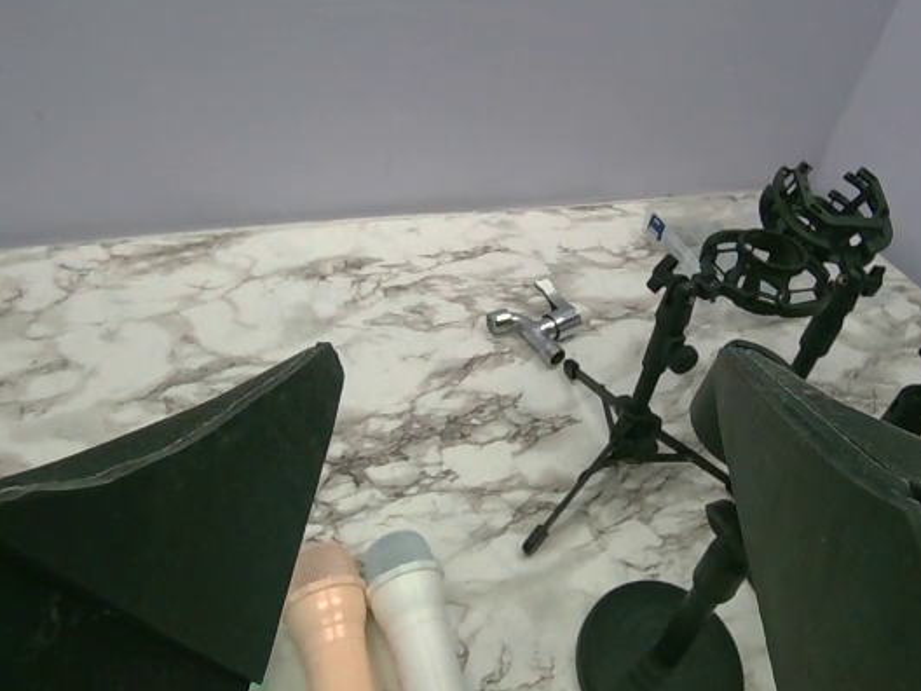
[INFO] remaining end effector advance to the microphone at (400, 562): 5.4 cm.
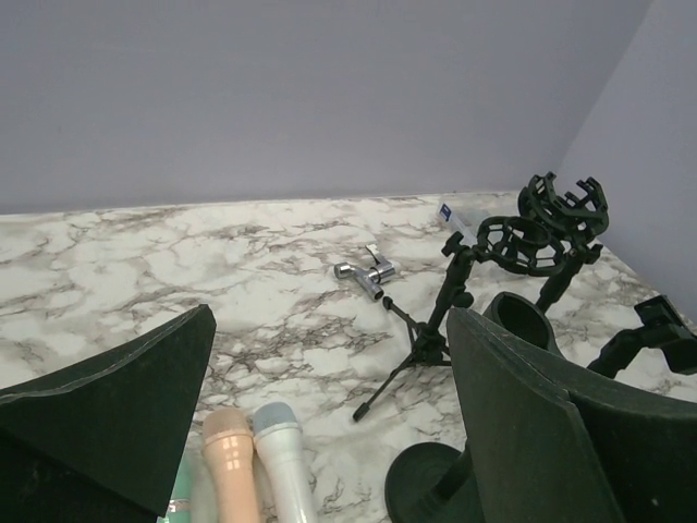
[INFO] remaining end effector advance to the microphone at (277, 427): 6.1 cm.
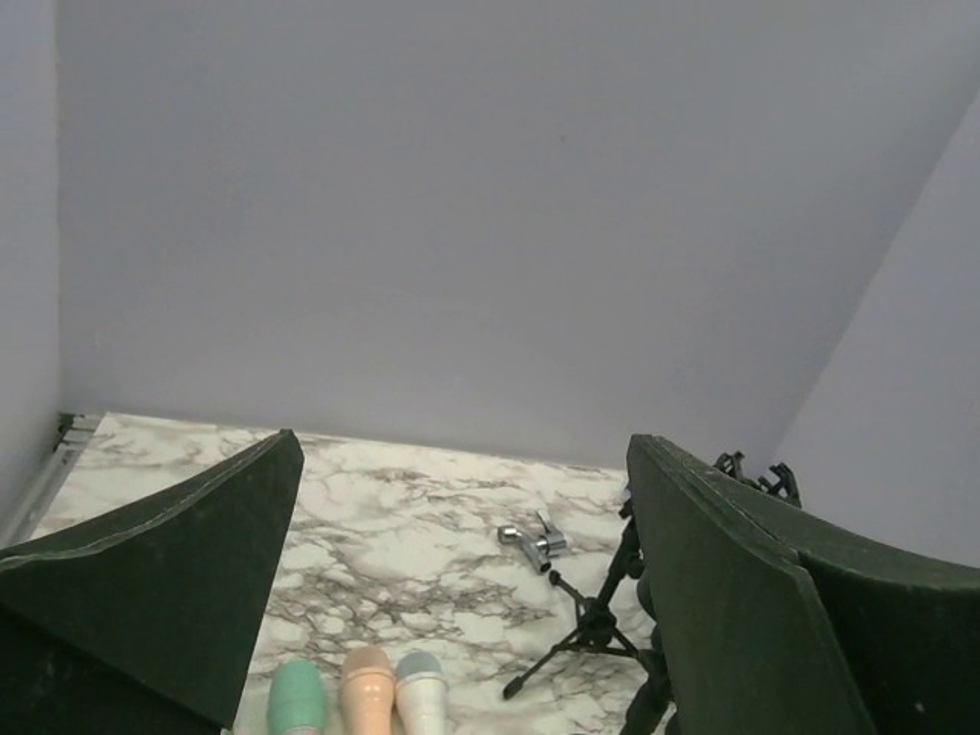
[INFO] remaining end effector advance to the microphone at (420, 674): 5.2 cm.
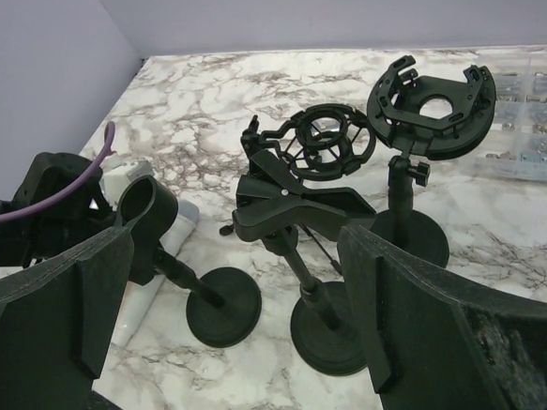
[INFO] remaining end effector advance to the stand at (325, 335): 6.5 cm.
